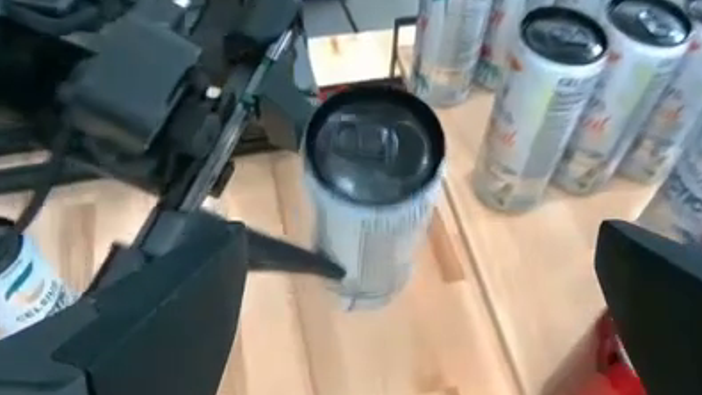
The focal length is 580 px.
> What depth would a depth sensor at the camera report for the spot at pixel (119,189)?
63cm.
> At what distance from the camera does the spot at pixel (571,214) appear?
44cm.
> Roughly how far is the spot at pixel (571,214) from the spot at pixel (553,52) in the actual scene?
16cm.
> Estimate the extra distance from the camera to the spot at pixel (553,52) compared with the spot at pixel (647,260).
24cm.
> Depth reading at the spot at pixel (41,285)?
44cm.
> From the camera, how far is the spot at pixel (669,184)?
37cm.
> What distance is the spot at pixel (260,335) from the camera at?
54cm.
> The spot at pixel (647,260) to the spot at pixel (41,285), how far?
45cm.
